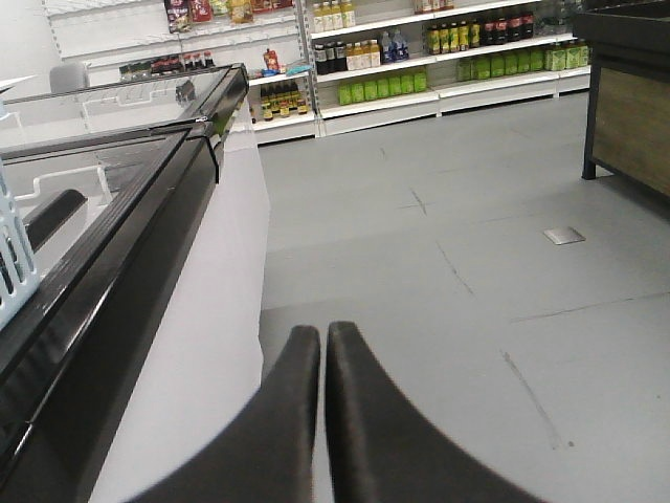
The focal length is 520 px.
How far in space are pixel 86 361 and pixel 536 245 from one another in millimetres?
1915

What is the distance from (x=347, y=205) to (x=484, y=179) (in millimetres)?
722

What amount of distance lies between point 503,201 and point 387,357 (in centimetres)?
118.5

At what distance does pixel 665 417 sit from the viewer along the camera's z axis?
120.9cm

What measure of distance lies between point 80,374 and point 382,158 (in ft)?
9.823

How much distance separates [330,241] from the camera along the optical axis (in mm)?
2296

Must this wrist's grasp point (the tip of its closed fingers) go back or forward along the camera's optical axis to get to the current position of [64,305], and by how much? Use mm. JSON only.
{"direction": "forward", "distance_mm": 282}

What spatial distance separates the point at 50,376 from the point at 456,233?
200.7cm

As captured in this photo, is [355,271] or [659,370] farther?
[355,271]

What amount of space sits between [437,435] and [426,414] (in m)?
1.351

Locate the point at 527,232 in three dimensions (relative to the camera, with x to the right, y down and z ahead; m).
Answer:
(0.830, 0.014, 2.110)

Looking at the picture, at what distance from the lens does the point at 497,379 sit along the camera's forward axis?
1.396 m

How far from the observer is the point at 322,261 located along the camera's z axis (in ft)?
7.028

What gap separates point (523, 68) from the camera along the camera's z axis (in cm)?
404.4

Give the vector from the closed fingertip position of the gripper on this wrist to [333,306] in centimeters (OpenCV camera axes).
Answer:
(3.7, 24.6, 170.8)

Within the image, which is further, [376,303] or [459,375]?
[376,303]

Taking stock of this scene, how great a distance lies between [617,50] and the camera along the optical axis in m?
2.054

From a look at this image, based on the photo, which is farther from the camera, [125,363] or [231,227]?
[231,227]

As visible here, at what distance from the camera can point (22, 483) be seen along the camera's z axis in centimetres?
27.5

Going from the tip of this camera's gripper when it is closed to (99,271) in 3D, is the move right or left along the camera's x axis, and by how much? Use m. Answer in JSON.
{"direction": "left", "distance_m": 0.191}

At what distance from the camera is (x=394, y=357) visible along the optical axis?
1.535 m

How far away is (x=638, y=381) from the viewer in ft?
4.333

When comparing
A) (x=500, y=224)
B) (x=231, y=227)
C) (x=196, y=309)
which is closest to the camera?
(x=196, y=309)

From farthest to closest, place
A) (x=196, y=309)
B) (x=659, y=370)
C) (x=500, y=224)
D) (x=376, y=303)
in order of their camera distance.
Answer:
(x=500, y=224), (x=376, y=303), (x=659, y=370), (x=196, y=309)

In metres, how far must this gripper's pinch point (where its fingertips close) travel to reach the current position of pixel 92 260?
0.403

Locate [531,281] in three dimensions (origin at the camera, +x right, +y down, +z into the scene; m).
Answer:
(0.718, 0.182, 1.790)

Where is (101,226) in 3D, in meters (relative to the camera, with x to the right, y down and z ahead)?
(-0.229, -0.002, 0.536)
